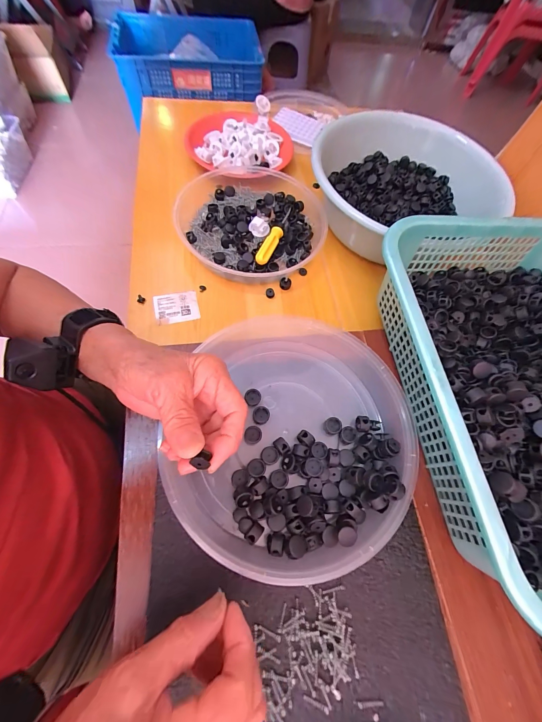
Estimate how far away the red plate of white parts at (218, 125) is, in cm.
53.4
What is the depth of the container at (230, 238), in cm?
45.1
